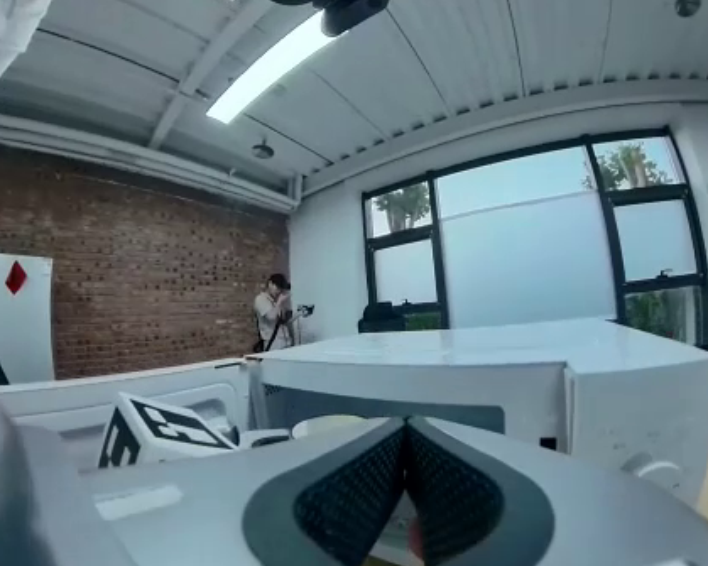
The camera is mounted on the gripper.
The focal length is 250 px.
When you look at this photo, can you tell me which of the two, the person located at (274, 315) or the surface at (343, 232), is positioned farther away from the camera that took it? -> surface at (343, 232)
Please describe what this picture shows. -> A wide-angle view from above a gripper shows a white appliance with its door open, in a room with a brick wall, large dark-framed windows and a person standing in the background.
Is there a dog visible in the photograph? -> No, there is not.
